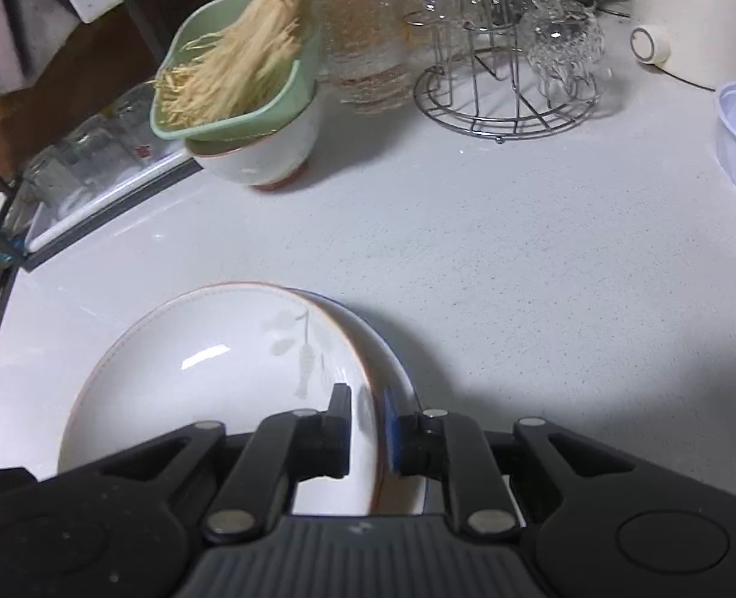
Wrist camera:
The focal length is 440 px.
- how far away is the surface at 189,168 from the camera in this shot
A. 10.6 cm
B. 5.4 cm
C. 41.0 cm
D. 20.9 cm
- C
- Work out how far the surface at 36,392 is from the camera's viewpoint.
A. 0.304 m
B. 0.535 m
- A
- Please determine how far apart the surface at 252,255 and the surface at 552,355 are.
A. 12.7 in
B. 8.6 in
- B
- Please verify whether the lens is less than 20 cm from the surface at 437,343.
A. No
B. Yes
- A
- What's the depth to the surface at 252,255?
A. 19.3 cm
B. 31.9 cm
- B
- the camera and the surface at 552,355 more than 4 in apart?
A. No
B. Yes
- B
